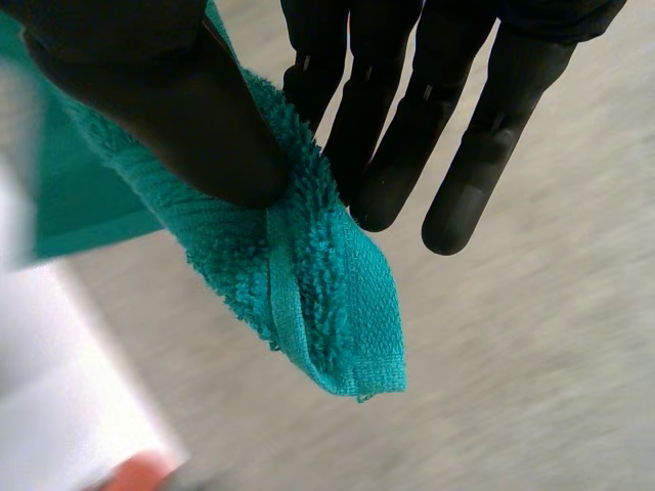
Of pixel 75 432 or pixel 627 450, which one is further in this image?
pixel 627 450

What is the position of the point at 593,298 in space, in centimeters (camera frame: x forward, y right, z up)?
(59.2, 39.9, -8.3)

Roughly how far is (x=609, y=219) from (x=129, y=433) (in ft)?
2.41

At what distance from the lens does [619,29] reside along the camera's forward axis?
0.56 metres

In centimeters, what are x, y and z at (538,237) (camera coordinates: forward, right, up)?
(58.5, 31.3, 0.6)

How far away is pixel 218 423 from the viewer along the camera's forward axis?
597 mm

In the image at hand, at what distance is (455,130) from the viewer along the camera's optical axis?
0.57 metres

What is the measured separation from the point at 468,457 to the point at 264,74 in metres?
0.64

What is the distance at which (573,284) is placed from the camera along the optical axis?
590mm

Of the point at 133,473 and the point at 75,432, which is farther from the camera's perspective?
the point at 75,432

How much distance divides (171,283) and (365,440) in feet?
1.22

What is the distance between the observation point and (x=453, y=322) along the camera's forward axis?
0.59 m

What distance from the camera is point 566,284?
0.59 metres

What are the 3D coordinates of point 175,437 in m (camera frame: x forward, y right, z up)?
(0.597, -0.221, -0.291)

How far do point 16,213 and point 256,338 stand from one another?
1.219 ft

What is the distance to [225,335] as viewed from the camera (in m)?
0.59

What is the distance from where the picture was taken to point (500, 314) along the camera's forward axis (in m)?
0.59

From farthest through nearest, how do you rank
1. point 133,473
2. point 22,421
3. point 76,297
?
point 76,297
point 22,421
point 133,473

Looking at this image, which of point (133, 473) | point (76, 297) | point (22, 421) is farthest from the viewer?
point (76, 297)

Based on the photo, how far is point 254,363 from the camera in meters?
0.59

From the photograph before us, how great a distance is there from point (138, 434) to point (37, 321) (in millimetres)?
200

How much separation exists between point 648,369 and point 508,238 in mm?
297
